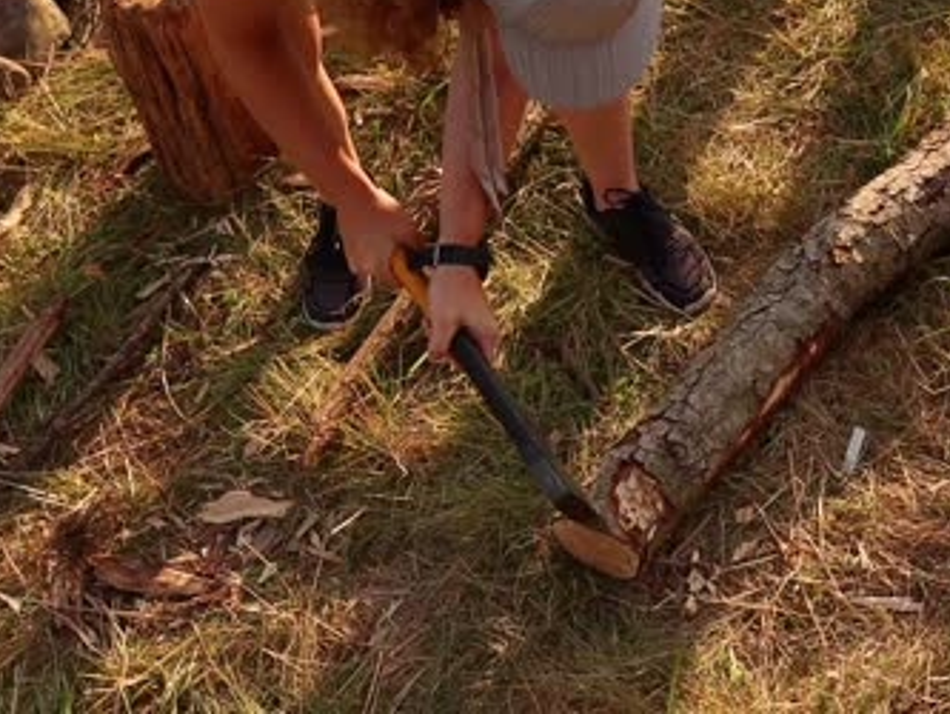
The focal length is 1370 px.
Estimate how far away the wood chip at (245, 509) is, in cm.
274.2
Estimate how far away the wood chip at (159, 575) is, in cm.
266.0
